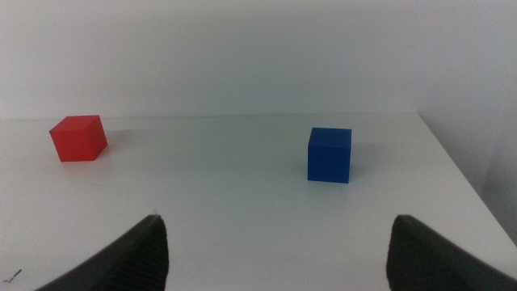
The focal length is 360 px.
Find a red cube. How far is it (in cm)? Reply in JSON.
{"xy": [77, 134], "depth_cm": 51.0}
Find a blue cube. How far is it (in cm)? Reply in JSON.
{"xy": [331, 140], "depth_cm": 44.1}
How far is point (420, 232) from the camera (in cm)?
10.1
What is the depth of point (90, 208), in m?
0.42
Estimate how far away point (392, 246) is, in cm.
11.5
